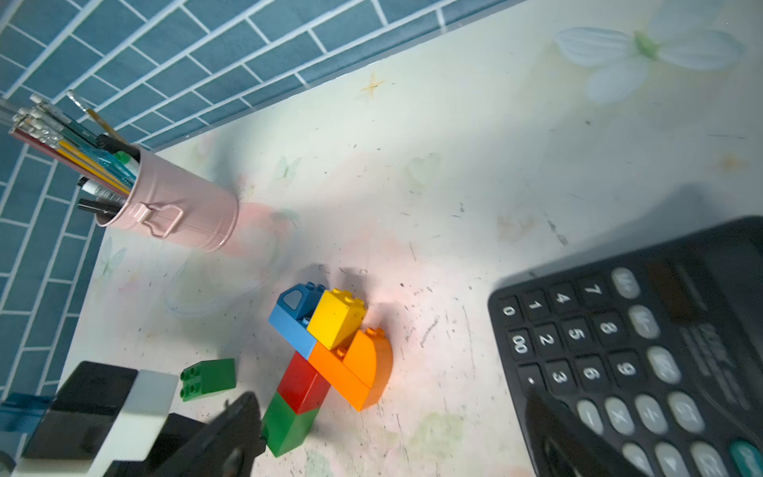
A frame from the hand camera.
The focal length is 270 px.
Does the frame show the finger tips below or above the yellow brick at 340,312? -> below
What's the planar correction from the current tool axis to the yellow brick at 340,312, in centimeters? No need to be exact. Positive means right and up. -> (-4, -7)
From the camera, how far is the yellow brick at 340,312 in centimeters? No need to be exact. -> 24
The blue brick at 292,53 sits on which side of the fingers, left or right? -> left
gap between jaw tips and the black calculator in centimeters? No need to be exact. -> 16
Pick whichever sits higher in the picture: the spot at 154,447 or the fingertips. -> the fingertips
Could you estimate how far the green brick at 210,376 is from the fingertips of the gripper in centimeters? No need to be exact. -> 29
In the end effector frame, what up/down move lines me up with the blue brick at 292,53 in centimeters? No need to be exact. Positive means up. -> +15
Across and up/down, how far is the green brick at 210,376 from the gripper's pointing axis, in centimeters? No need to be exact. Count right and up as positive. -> (-20, -17)
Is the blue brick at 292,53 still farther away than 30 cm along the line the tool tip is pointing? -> yes
